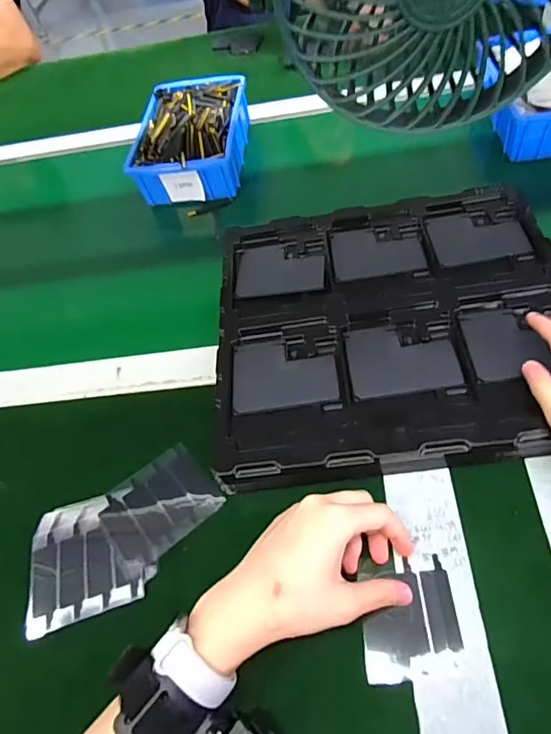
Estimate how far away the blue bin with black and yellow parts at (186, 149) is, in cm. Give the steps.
Endpoints: (186, 80), (186, 205)
Physical size: about 17.1 cm
Apparent size = 205 - 80 = 125 px
Focal length: about 480 px
Depth = focal length * physical size / apparent size = 480 * 17.1 / 125 = 65.7 cm
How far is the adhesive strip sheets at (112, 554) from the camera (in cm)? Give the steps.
Endpoints: (27, 603), (225, 498)
Physical size: about 17.8 cm
Apparent size = sqrt((225 - 27)^2 + (603 - 498)^2) = 224 px
Depth = focal length * physical size / apparent size = 480 * 17.8 / 224 = 38.1 cm
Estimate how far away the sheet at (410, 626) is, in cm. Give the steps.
Endpoints: (403, 563), (427, 673)
Physical size: about 7.6 cm
Apparent size = sqrt((427 - 403)^2 + (673 - 563)^2) = 113 px
Depth = focal length * physical size / apparent size = 480 * 7.6 / 113 = 32.3 cm
